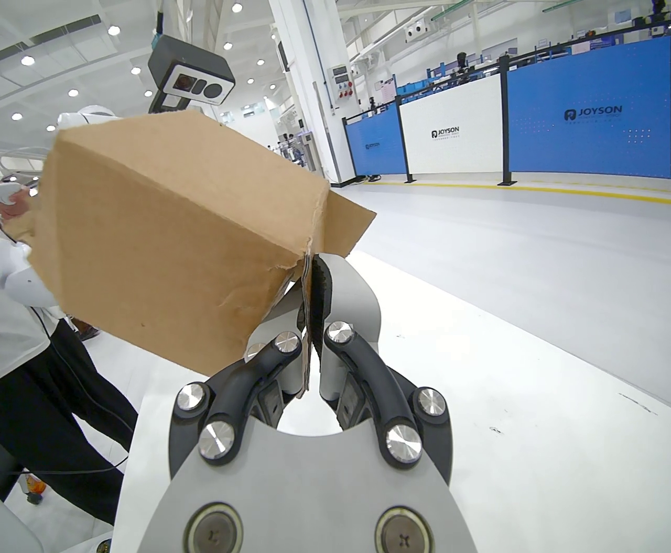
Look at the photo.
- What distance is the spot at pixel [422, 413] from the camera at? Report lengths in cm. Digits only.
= 6.7
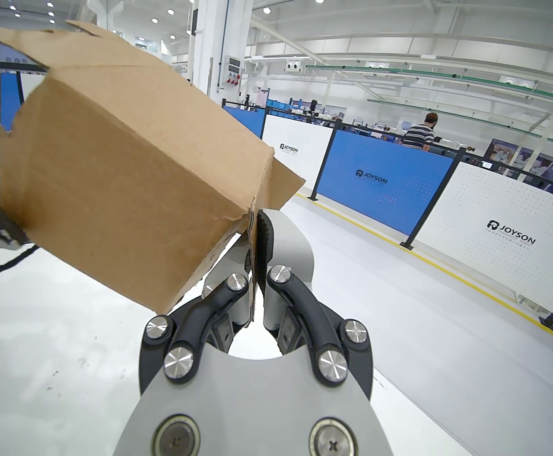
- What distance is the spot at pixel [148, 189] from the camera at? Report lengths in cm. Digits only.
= 9.1
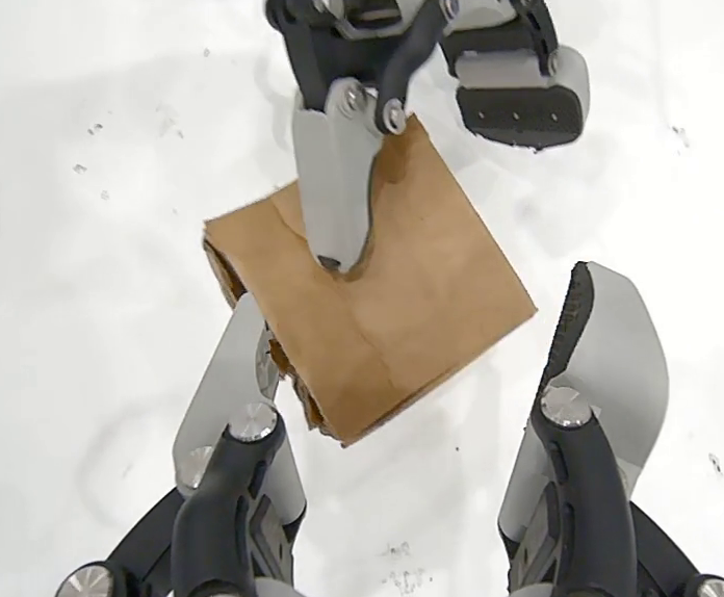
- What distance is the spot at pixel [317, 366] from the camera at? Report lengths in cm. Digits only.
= 15.8
